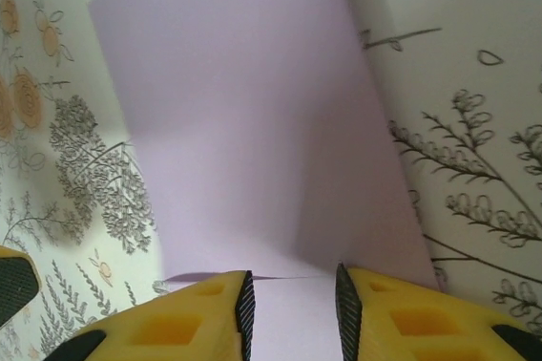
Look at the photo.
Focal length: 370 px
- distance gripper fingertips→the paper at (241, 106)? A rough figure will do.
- 5 cm
